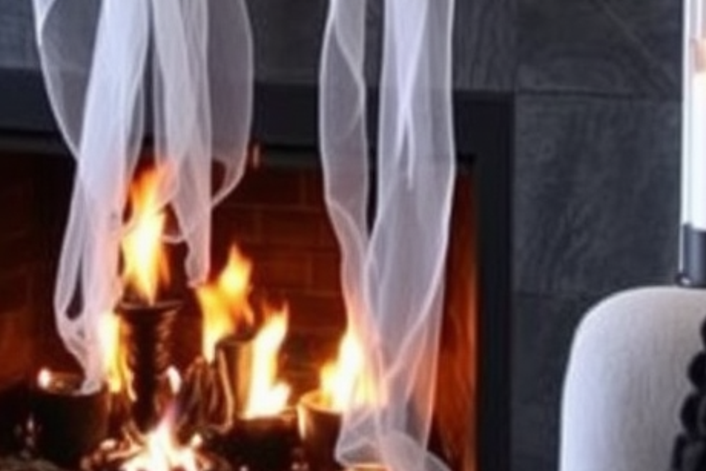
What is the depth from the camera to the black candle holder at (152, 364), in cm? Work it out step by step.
Edge pixels: (137, 301), (148, 428)
Physical size across the view ~ 18.2 cm
Size in pixels = sqrt((148 - 137)**2 + (428 - 301)**2) = 127 px
Focal length ~ 2570 px
Distance = focal length * physical size / size in pixels = 2570 * 18.2 / 127 = 368.3 cm
